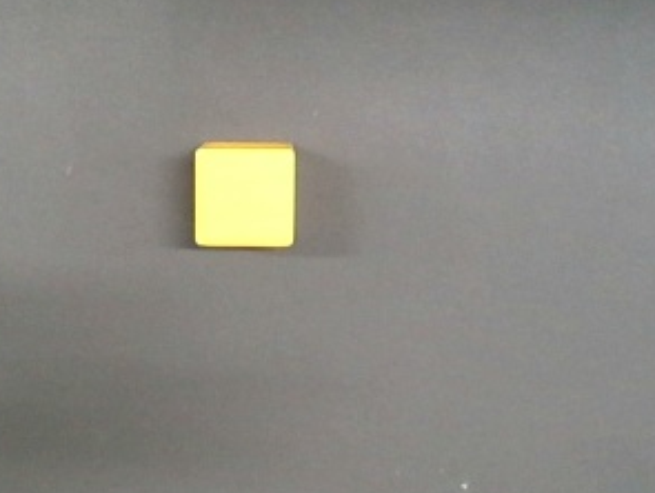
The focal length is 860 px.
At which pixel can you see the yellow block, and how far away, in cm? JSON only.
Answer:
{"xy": [243, 192], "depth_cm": 43.3}

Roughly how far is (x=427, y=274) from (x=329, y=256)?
0.187 feet

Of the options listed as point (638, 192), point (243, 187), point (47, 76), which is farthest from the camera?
point (638, 192)

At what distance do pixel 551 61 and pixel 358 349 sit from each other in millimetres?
193

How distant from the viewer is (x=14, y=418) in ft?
1.63

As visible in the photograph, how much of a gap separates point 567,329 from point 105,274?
26.9cm

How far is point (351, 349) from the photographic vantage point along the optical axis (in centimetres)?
50.3

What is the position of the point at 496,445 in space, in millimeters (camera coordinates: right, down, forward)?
(100, 119, 519)

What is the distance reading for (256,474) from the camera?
51.3 cm

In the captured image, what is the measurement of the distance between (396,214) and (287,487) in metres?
0.18

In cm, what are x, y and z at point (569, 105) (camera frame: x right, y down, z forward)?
(13.2, -7.7, 48.8)

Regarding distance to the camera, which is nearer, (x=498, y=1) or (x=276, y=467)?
(x=498, y=1)

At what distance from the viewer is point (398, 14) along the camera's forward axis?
0.47m

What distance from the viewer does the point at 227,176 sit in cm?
43.1

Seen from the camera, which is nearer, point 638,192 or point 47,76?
point 47,76

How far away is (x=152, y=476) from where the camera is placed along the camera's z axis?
509mm

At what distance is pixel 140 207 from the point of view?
0.48 metres

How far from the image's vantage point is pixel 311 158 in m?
0.48
